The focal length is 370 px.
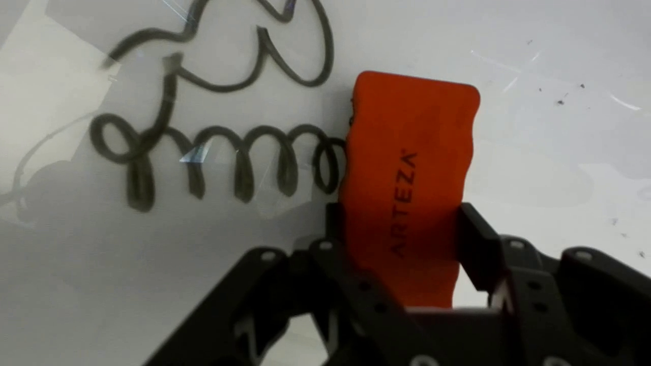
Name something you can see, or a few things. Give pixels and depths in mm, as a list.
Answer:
- red-orange block marked ARTEZA [414,117]: 156 mm
- scribbles [244,173]: 172 mm

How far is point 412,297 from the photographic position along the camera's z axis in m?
0.16

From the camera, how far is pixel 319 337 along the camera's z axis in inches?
7.71

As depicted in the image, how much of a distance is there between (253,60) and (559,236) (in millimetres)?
236

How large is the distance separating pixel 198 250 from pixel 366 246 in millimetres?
75

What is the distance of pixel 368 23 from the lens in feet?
0.63

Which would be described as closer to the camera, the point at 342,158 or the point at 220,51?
the point at 220,51

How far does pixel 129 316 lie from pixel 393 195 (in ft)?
0.41

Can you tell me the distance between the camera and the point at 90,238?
0.15m

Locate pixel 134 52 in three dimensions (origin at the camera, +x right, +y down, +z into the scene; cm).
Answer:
(-7.8, -5.3, 15.0)

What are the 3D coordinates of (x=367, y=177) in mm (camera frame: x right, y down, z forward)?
(16, -3, 156)

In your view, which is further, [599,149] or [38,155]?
[599,149]

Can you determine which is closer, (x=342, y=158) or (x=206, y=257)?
(x=206, y=257)

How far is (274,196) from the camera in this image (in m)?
0.18

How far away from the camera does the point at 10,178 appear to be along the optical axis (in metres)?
0.14

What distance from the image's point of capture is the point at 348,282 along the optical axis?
0.10m

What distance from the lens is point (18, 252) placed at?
140 millimetres

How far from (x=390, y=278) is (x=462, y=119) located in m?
0.07
